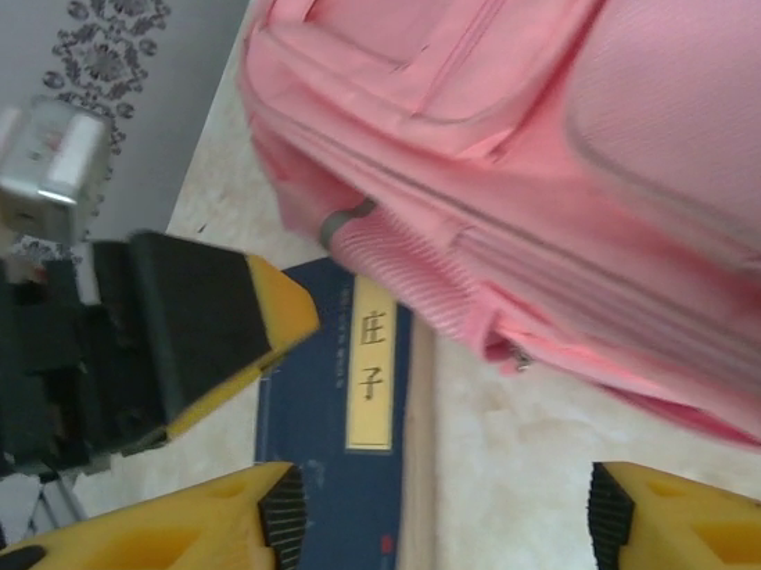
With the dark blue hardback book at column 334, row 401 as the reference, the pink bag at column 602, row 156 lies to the right in the picture.
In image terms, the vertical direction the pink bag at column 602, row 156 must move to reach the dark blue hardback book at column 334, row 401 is down.
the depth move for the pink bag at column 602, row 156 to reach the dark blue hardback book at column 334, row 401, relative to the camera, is farther
